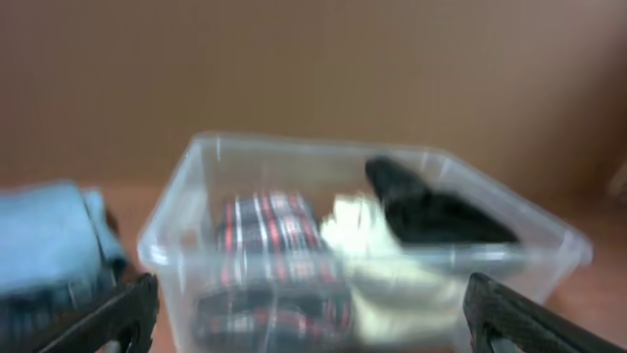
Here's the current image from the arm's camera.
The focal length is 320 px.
**Question:** How far does the blue denim cloth seen at (64, 263) sit to either side of the jaws? Round it. Don't use digits.
**Answer:** twenty-three centimetres to the left

**Question:** In this wrist-cam shot, is the container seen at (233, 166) right of the fingers? Return a boolean.
**Answer:** false

**Question:** Tell me the sideways offset of the plaid cloth seen at (277, 308) relative to the end effector. Round it. Don't use digits.
**Answer:** three centimetres to the left

**Question:** How far ahead of the fingertips is the blue denim cloth seen at (64, 263), measured along the gripper's pointing direction? Round it. Don't use digits.
**Answer:** fifteen centimetres

**Question:** In the gripper's frame of reference, is the plaid cloth seen at (277, 308) up or down from the jaws' axis, and how much? Round it. Don't use digits.
**Answer:** thirteen centimetres down

